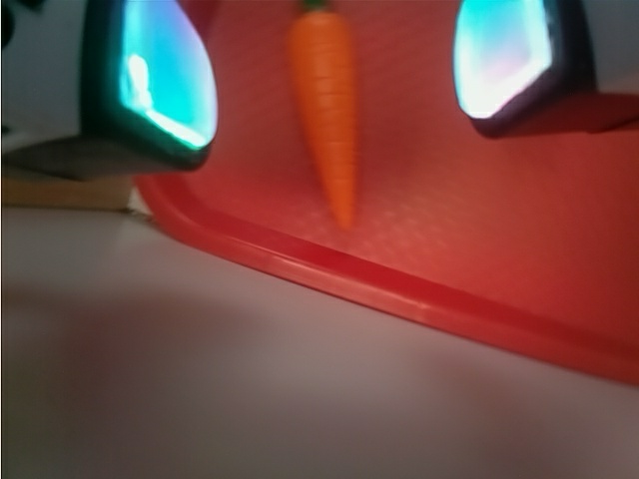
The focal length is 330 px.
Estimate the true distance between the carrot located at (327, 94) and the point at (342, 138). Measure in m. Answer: Roughly 0.022 m.
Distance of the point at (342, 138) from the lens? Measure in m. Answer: Estimated at 0.161 m.
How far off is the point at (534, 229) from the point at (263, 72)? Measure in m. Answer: Around 0.159 m.
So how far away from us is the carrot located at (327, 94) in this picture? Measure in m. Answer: Maybe 0.157 m.
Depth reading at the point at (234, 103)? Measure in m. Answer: About 0.170 m.
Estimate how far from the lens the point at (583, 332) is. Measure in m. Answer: Somewhere near 0.156 m.
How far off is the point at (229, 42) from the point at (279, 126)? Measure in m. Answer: That's roughly 0.052 m.
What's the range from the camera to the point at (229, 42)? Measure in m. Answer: 0.167 m.
